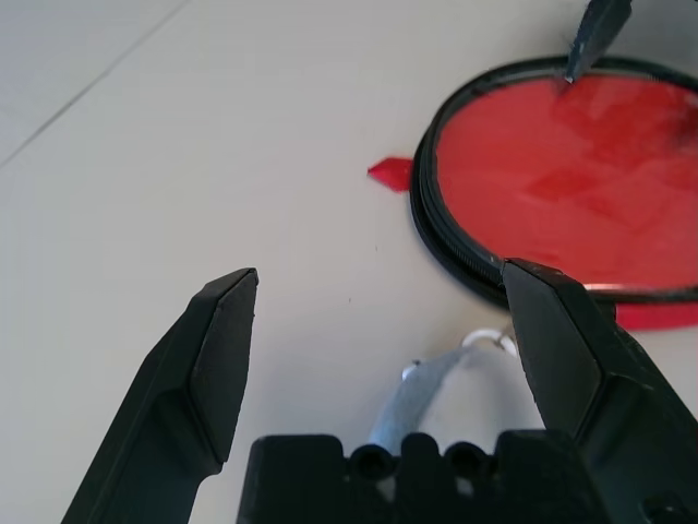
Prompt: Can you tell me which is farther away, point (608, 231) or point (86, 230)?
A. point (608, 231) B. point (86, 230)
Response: B

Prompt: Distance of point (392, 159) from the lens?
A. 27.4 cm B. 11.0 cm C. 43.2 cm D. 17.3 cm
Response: A

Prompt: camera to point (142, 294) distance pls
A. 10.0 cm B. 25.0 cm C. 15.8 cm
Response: B

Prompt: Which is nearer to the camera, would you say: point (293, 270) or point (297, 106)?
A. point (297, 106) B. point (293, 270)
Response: B

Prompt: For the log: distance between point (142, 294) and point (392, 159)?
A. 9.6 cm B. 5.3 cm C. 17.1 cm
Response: C

